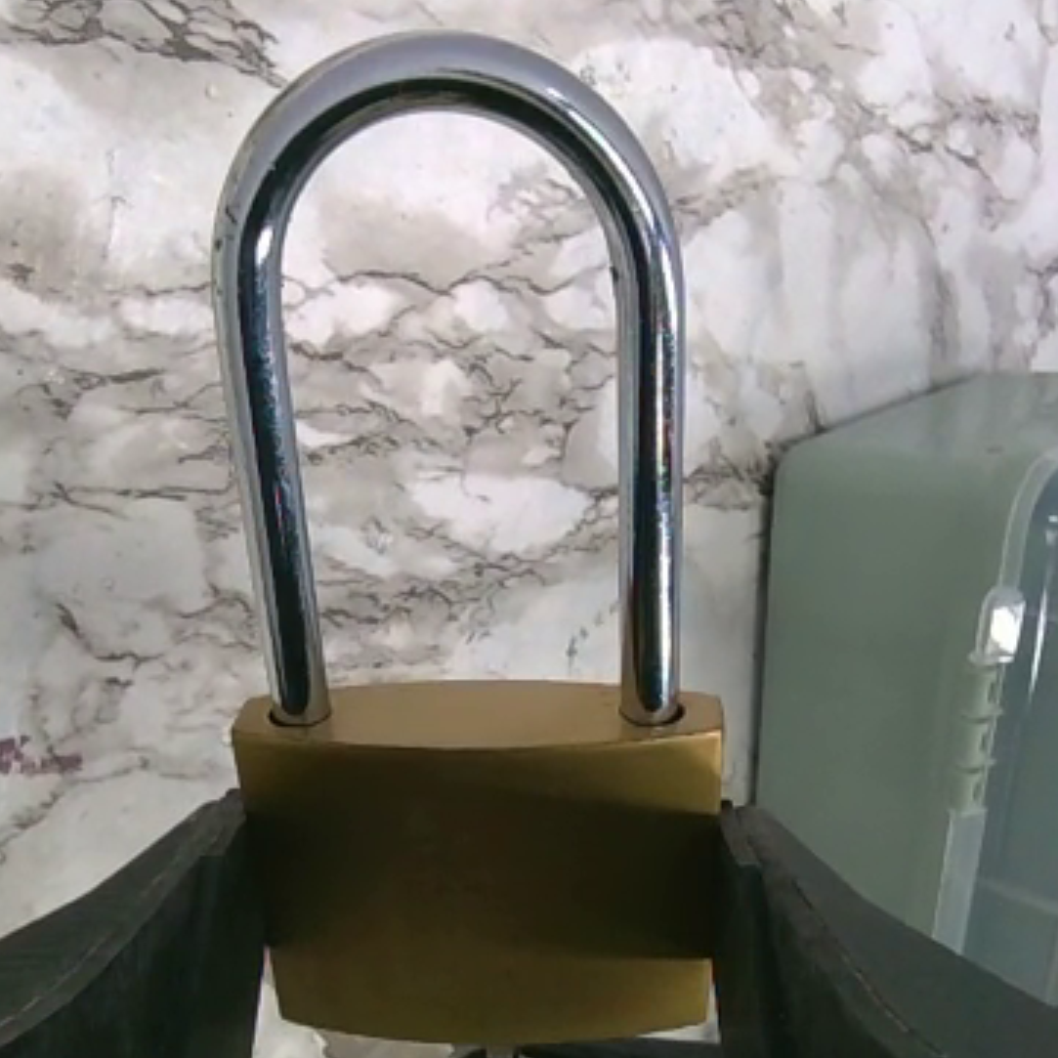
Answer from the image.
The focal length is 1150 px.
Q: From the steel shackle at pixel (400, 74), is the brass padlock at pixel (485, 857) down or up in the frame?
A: down
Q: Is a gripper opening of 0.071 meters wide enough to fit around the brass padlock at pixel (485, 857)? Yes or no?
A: yes
